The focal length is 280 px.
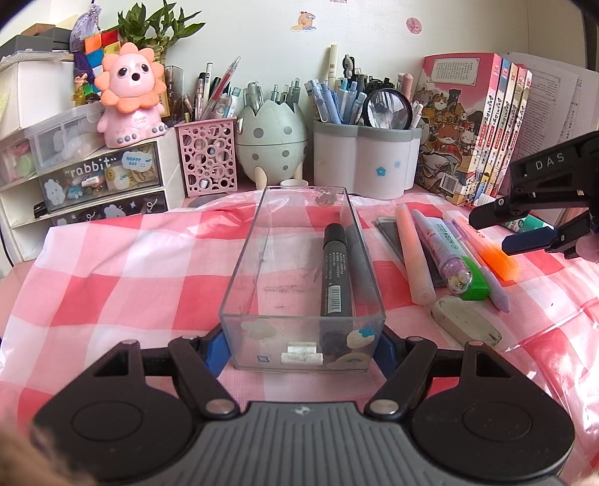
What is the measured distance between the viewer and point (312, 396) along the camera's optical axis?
12.9 centimetres

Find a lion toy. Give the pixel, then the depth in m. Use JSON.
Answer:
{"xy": [129, 94], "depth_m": 0.185}

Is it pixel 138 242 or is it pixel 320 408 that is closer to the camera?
pixel 320 408

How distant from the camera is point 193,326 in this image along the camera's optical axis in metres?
0.164

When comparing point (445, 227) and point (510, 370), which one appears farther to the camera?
point (445, 227)

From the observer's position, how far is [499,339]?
0.140 m

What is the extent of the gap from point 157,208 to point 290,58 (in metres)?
0.284

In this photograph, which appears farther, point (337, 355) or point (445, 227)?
point (445, 227)

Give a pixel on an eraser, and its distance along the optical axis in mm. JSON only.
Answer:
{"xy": [466, 322], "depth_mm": 154}

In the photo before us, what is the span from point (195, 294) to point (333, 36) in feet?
1.316

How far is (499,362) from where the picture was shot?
0.231 feet

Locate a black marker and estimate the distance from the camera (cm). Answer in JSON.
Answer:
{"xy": [335, 273], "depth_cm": 18.4}

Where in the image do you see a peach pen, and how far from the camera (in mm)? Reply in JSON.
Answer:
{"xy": [413, 254], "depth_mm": 210}

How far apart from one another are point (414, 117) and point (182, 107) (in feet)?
1.012

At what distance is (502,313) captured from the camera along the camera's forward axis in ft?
0.560

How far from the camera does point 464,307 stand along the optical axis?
166 millimetres

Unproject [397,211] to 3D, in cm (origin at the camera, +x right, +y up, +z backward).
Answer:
(9.9, 4.9, -27.5)

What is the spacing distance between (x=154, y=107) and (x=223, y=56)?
162mm

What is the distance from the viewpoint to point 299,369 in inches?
5.48

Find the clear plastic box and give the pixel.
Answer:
(243,268)

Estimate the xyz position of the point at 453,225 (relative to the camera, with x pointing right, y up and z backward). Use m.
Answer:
(0.160, 0.036, -0.262)

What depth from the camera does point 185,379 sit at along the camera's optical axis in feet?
0.234
